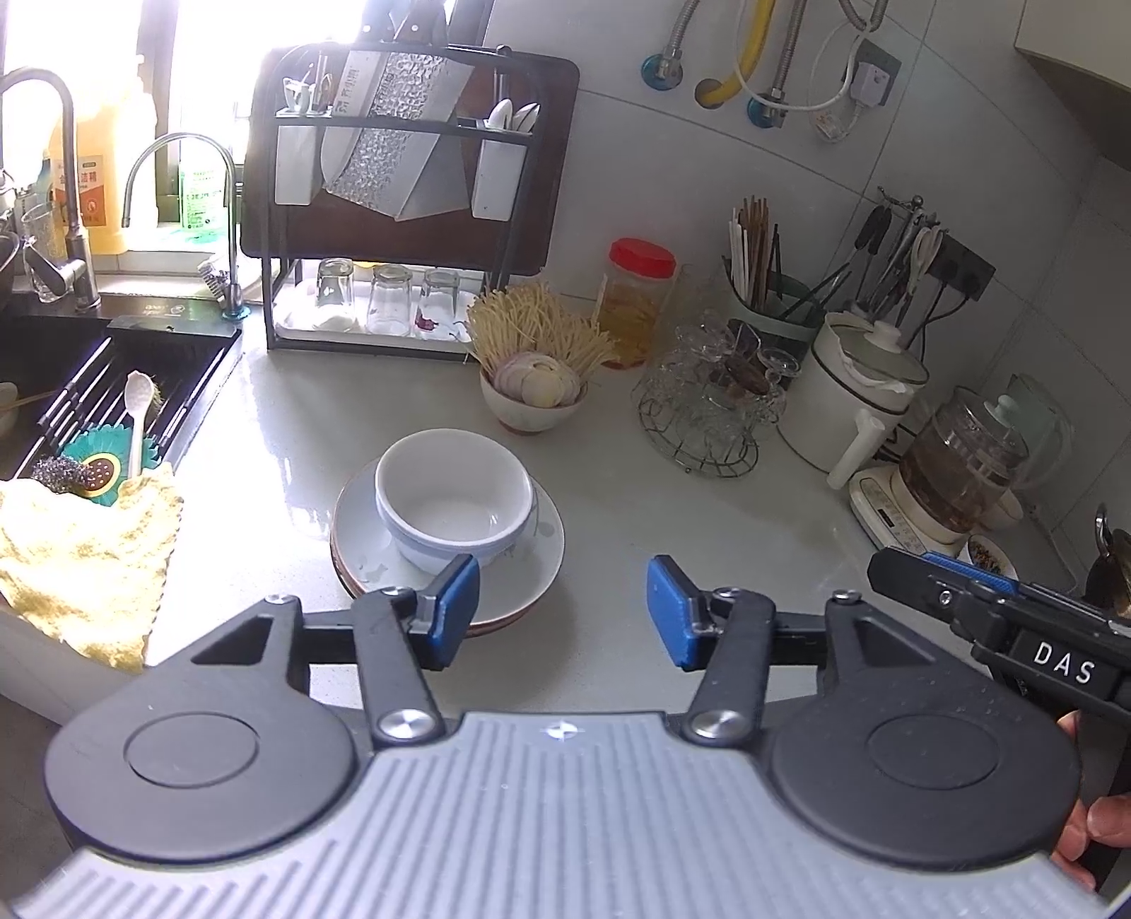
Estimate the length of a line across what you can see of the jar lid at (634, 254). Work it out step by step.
True span ≈ 9.0 cm
Endpoints: (611, 246), (674, 269)
Span in pixels = √((674 - 611)² + (269 - 246)²) = 67 px
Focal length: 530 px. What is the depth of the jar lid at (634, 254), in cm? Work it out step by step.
Depth = focal length · true span / span in pixels = 530 · 9.0 / 67 = 71.2 cm
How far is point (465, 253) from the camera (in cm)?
60.3
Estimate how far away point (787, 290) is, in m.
0.75
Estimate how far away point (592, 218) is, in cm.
69.8
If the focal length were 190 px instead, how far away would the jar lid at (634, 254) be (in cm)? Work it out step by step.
Depth = focal length · true span / span in pixels = 190 · 9.0 / 67 = 25.5 cm
